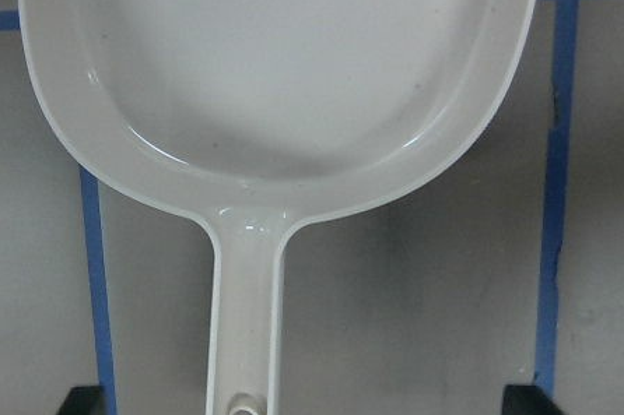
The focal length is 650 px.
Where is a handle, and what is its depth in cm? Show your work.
Location: (249, 241)
Opposite edges: (209, 368), (277, 370)
Apparent size = sqrt((277 - 209)^2 + (370 - 368)^2) = 68 px
Physical size: about 2.9 cm
Distance from the camera = focal length * physical size / apparent size = 650 * 2.9 / 68 = 27.7 cm
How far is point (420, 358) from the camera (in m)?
0.34
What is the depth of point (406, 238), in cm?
33.4
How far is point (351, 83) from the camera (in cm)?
32.0
